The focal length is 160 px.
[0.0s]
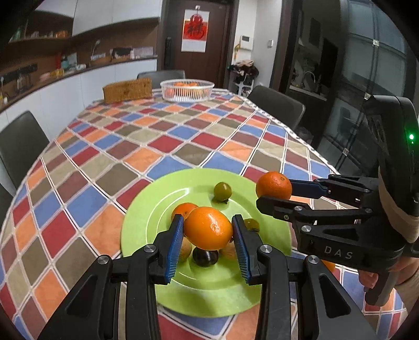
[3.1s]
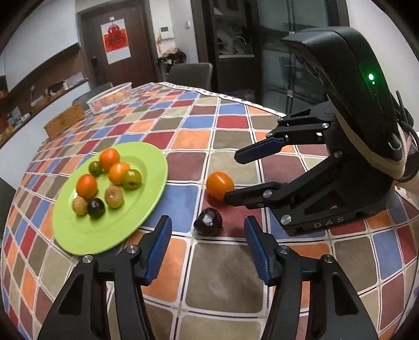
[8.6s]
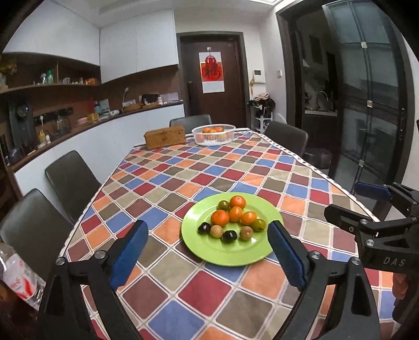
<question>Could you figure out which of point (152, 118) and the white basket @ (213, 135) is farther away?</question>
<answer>Point (152, 118).</answer>
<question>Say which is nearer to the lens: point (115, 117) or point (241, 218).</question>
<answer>Point (241, 218).</answer>
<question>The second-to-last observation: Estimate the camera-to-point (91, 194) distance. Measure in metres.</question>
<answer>0.198 metres.</answer>
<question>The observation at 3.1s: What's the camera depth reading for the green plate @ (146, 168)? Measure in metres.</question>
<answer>0.234 metres.</answer>
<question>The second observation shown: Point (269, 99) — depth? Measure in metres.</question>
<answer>1.268 metres.</answer>
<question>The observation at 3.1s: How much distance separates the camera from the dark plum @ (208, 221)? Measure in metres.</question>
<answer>0.152 metres.</answer>
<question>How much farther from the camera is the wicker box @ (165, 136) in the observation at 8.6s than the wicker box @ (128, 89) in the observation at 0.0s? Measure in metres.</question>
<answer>0.314 metres.</answer>
